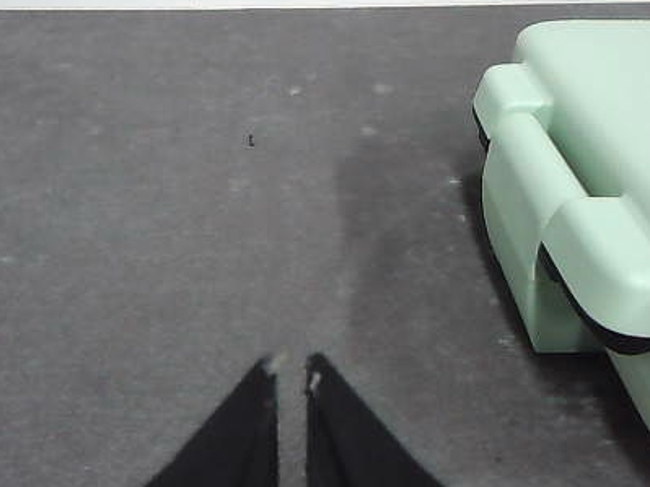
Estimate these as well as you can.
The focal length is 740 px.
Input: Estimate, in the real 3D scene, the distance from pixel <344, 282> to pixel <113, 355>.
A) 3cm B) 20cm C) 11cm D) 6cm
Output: C) 11cm
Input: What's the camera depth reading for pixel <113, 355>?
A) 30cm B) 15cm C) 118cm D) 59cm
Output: A) 30cm
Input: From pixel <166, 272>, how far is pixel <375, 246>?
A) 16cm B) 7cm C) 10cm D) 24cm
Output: C) 10cm
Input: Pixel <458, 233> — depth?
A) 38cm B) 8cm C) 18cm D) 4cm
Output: A) 38cm
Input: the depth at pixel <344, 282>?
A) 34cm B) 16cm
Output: A) 34cm
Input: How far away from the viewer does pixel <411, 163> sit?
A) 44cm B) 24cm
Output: A) 44cm
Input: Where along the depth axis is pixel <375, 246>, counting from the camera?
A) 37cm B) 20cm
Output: A) 37cm
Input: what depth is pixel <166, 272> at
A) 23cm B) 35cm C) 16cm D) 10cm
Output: B) 35cm
